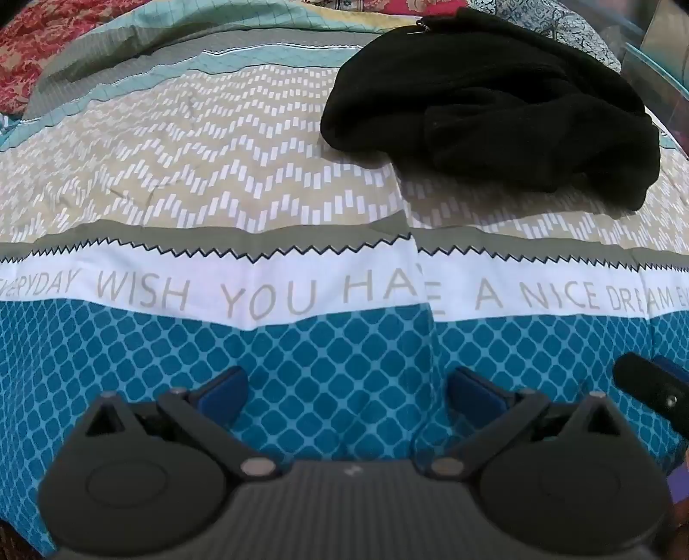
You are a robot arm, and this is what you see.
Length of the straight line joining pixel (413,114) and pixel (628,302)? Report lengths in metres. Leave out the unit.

0.202

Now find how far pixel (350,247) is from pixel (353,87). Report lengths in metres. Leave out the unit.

0.123

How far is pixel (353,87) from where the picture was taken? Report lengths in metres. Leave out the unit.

0.196

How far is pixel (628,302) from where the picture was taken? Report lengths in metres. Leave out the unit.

0.164

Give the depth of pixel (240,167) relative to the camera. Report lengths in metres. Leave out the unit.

0.217

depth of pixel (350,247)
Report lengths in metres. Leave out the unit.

0.180

